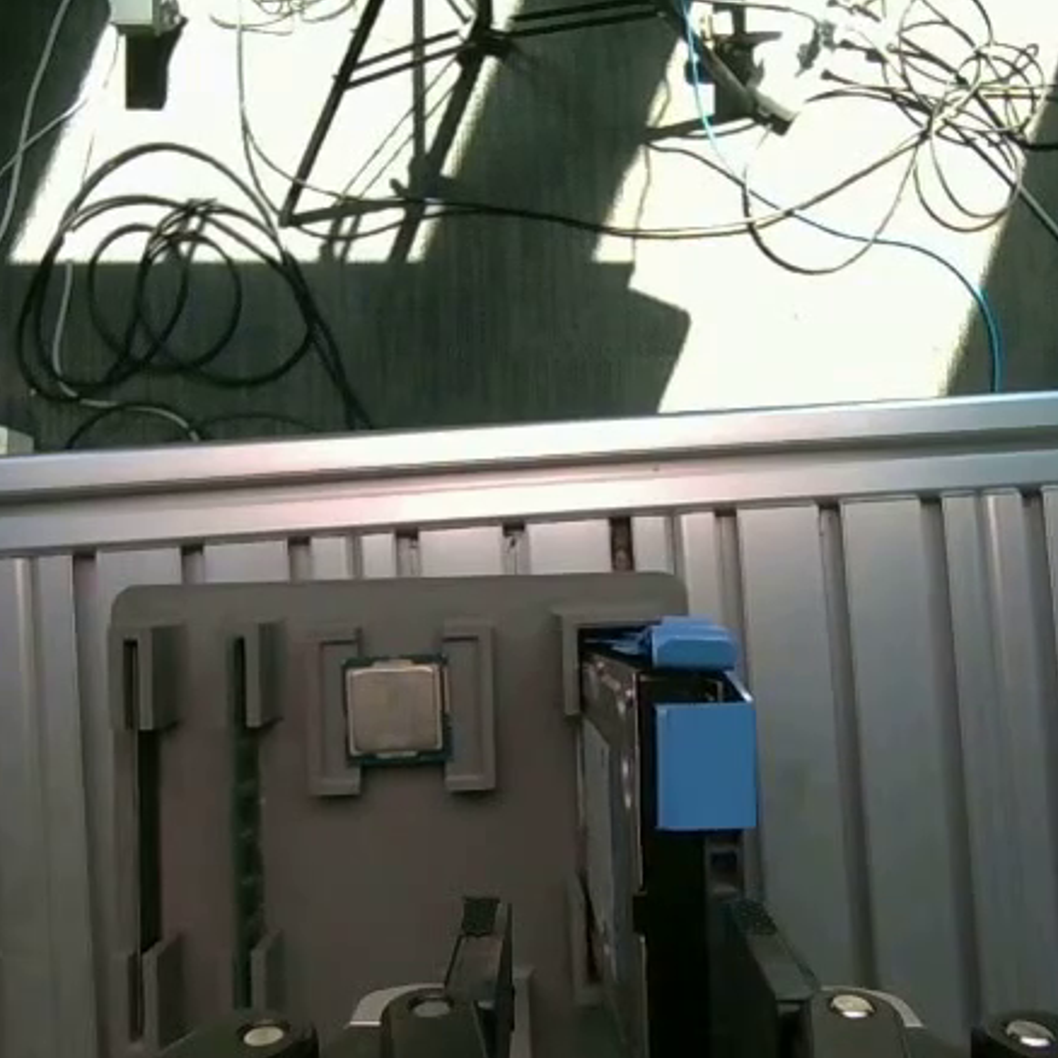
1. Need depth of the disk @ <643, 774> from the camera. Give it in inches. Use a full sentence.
Along the camera's viewing axis, the disk @ <643, 774> is 7.9 inches out.
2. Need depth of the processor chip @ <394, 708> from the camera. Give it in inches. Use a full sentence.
Along the camera's viewing axis, the processor chip @ <394, 708> is 13.1 inches out.
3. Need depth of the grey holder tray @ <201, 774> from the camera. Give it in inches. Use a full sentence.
Along the camera's viewing axis, the grey holder tray @ <201, 774> is 13.4 inches out.
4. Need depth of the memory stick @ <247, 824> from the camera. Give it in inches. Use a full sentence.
Along the camera's viewing axis, the memory stick @ <247, 824> is 12.8 inches out.
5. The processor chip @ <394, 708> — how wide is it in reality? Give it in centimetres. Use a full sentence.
The span of the processor chip @ <394, 708> from edge to edge is 3.4 centimetres.
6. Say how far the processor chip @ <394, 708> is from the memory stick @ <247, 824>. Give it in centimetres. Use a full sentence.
The actual distance between the processor chip @ <394, 708> and the memory stick @ <247, 824> is close to 6.3 centimetres.
